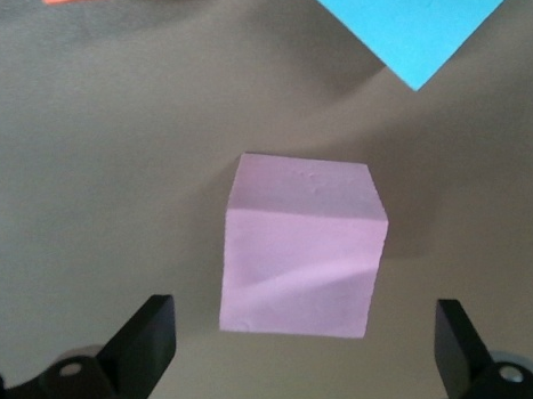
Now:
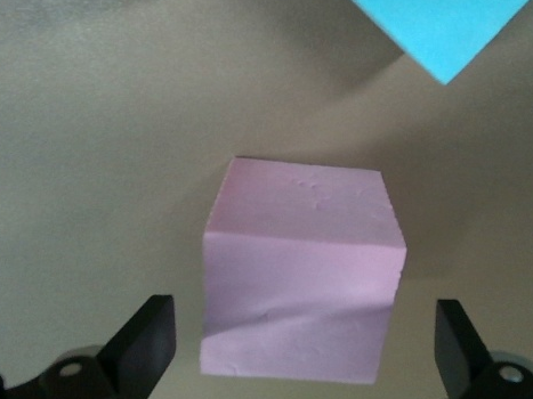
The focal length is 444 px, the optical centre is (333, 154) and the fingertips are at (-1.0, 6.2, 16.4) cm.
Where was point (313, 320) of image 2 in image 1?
[313, 282]
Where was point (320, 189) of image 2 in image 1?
[317, 178]
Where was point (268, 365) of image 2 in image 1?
[276, 322]
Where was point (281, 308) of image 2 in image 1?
[287, 273]
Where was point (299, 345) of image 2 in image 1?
[301, 305]
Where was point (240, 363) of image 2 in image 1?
[252, 320]
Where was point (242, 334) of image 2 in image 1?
[255, 296]
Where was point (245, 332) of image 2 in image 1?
[257, 294]
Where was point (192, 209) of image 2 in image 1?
[206, 198]
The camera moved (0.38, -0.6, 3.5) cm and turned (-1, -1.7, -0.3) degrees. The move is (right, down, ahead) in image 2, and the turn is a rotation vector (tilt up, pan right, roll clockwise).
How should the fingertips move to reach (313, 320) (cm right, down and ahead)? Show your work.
In image 1: (313, 282)
Lens distortion: small
With the camera's turn undone = (313, 282) rotated by (1, 1.7, 0.3) degrees = (326, 273)
Shift in y = 273 - 320 = -47 px
Pixels from centre = 273 - 154 = 119 px
Depth = (focal length * move down - pixels from centre * move ahead) / shift = (444 * (-0.6) - 119 * 3.5) / (-47) = (-266.4 - 416.5) / (-47) = -682.9 / (-47) = 14.5 cm
Right of the camera = (x - centre x) * depth / focal length = (313 - 333) * 14.5 / 444 = -0.7 cm
Down from the camera = (y - centre y) * depth / focal length = (320 - 154) * 14.5 / 444 = 5.4 cm
Offset = (right, down, depth) - fingertips = (-0.7, 5.4, 14.5) - (-1.0, 6.2, 16.4) = (0.3, -0.8, -1.9) cm
Between the fingers? yes
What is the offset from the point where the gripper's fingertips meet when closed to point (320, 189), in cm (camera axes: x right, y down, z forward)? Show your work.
In image 1: (317, 178)
Lens distortion: small
With the camera's turn undone = (317, 178) rotated by (1, 1.7, 0.3) degrees = (330, 170)
Shift in y = 170 - 189 = -19 px
Pixels from centre = 170 - 154 = 16 px
Depth = (focal length * move down - pixels from centre * move ahead) / shift = (444 * (-0.6) - 16 * 3.5) / (-19) = (-266.4 - 56) / (-19) = -322.4 / (-19) = 17.0 cm
Right of the camera = (x - centre x) * depth / focal length = (320 - 333) * 17.0 / 444 = -0.5 cm
Down from the camera = (y - centre y) * depth / focal length = (189 - 154) * 17.0 / 444 = 1.3 cm
Offset = (right, down, depth) - fingertips = (-0.5, 1.3, 17.0) - (-1.0, 6.2, 16.4) = (0.5, -4.9, 0.6) cm
Between the fingers? no
